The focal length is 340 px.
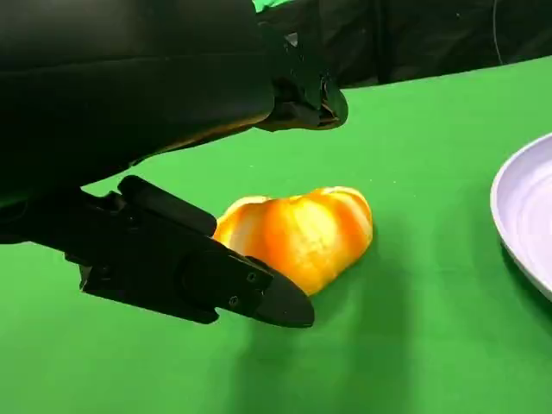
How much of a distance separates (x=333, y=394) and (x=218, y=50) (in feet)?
0.479

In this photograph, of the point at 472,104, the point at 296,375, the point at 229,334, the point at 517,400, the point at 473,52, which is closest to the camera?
the point at 517,400

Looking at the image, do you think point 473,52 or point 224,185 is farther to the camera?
point 473,52

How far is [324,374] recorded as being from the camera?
0.524ft

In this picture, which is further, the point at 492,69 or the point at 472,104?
the point at 492,69

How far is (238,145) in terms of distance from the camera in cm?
43.3

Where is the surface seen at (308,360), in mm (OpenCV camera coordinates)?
(14, 76, 168)

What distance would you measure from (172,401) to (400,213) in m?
0.180

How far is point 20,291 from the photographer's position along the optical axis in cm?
30.5

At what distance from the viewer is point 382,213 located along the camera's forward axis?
24.1 cm

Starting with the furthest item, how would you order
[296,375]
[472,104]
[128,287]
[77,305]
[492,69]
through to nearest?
[492,69], [472,104], [77,305], [296,375], [128,287]

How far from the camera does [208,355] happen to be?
0.616ft

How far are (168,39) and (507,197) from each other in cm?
20.4

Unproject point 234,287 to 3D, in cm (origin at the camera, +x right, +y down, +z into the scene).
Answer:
(-1.5, 2.6, 11.0)

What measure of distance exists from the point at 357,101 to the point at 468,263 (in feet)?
0.981

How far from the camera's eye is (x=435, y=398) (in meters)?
0.137

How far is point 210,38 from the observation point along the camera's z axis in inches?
2.83

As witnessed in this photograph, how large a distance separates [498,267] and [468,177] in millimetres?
89

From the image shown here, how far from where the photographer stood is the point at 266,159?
37.1 centimetres

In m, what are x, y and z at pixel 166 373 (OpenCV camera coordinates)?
(-0.063, 0.092, 0.186)

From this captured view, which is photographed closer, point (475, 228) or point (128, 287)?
point (128, 287)

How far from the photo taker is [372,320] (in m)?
0.175
